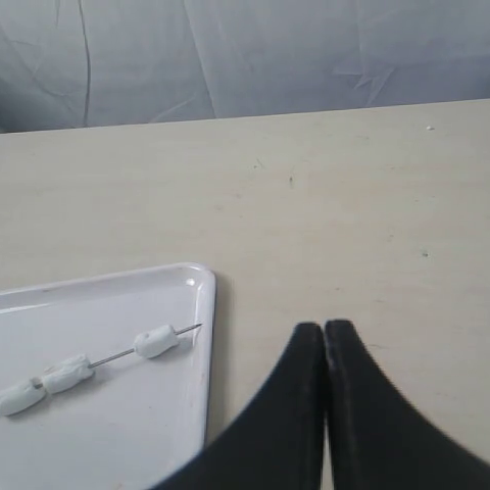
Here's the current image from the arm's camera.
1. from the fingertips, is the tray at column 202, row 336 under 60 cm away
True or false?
true
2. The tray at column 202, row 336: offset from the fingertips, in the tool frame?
left by 8.3 cm, down by 13.1 cm, forward by 21.5 cm
